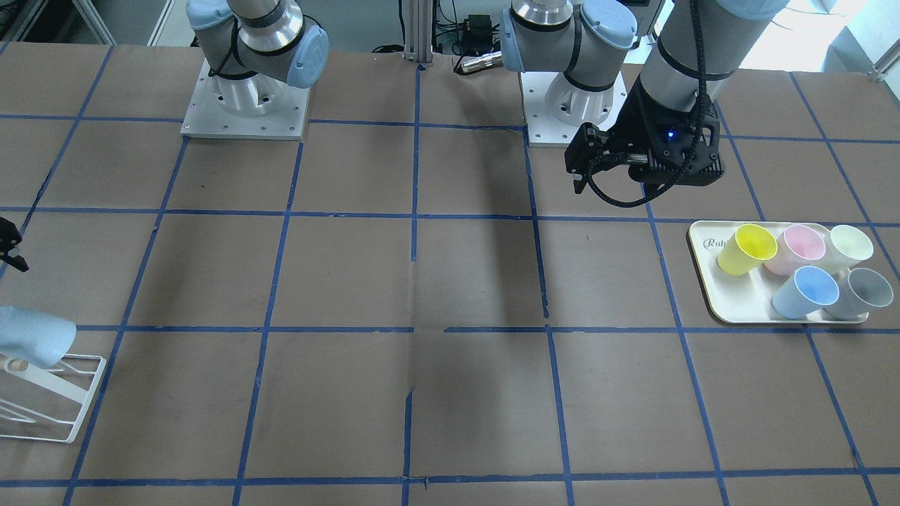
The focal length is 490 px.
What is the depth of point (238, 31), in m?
0.879
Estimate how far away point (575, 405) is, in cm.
80.0
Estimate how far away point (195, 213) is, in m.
0.947
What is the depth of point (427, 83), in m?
1.156
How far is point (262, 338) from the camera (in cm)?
83.2
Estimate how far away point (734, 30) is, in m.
0.385
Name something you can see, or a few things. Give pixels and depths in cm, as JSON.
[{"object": "black braided cable", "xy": [703, 79], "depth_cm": 42.8}, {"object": "yellow cup", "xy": [751, 244], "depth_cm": 92.2}, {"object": "cream plastic tray", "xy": [744, 298], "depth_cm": 91.0}, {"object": "cream white cup", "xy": [845, 246], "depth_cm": 92.2}, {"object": "pink cup", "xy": [799, 244], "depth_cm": 92.2}, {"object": "grey cup", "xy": [860, 289], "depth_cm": 87.6}]
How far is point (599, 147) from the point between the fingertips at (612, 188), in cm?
10.1
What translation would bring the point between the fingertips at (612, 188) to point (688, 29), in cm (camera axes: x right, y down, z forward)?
-1.1, -10.0, -22.3
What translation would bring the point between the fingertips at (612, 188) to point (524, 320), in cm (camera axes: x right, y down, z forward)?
-7.8, 20.1, 24.0
